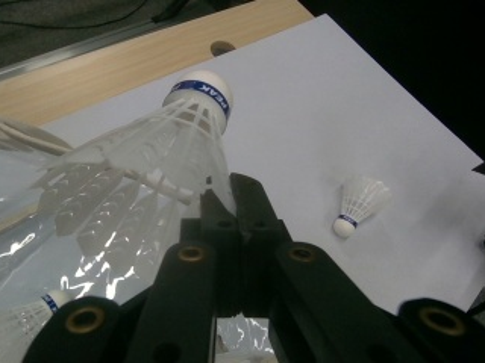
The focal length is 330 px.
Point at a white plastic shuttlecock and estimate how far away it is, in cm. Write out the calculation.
Pixel: (366, 192)
Opposite edges: (337, 217), (378, 182)
Apparent span = sqrt((378 - 337)**2 + (217 - 182)**2) = 54 px
Physical span ~ 6.7 cm
Distance from the camera = focal length * physical span / apparent span = 330 * 6.7 / 54 = 40.9 cm
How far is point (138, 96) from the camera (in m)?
0.450
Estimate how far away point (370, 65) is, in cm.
60.3
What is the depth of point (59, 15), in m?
1.354
